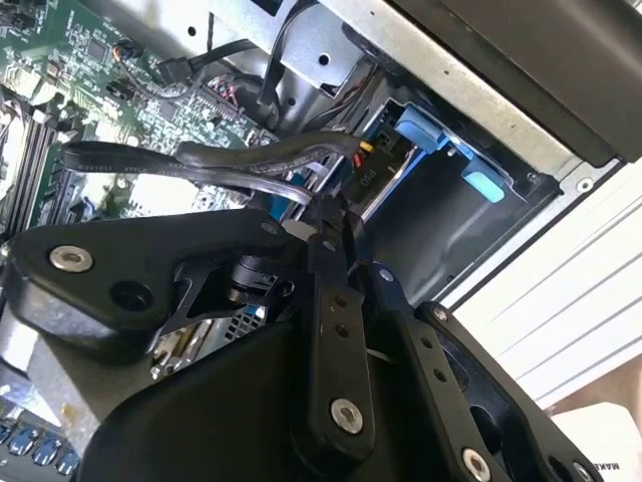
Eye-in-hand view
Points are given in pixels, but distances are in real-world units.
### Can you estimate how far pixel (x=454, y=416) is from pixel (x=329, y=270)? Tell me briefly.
About 46 millimetres apart.

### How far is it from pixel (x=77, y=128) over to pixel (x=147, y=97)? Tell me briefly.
It comes to 66 millimetres.

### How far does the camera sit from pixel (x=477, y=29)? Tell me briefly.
That's 112 millimetres.

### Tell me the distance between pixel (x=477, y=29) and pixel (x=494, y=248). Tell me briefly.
I get 80 millimetres.

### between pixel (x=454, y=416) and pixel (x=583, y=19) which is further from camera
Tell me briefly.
The farther one is pixel (x=583, y=19).

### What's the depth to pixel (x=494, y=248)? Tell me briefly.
156 millimetres or so.

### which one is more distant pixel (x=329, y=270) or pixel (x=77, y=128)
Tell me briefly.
Probably pixel (x=77, y=128).

